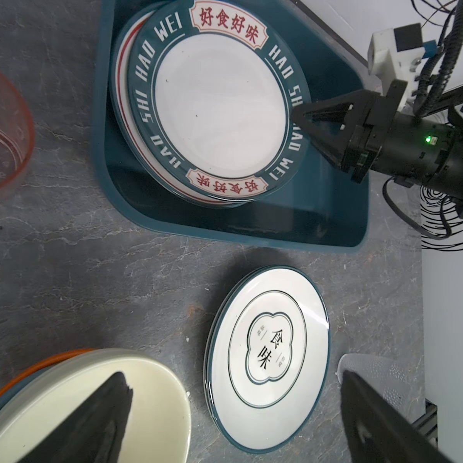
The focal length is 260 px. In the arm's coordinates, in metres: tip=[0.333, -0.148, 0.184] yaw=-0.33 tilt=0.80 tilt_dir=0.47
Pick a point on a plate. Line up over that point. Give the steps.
Plate: pixel (216, 79)
Spot straight below the gripper: (118, 308)
Offset right in the picture: about 0.084 m
Offset up in the picture: about 0.220 m
Picture right, in the arm's axes = (cos(yaw), sin(yaw)) = (cos(-0.33), sin(-0.33)) = (0.946, -0.324)
Picture up, in the arm's axes = (-sin(yaw), cos(yaw)) = (0.324, 0.946)
Move = offset right * picture right + offset up * picture up = 0.084 * (0.946, -0.324) + 0.220 * (0.324, 0.946) = (0.151, 0.181) m
Goal = tip + move = (0.333, -0.148) + (0.151, 0.181) = (0.484, 0.033) m
Distance to move = sqrt(0.151^2 + 0.181^2) = 0.236 m
Lined up already (within 0.02 m)? 0.236 >= 0.02, so no
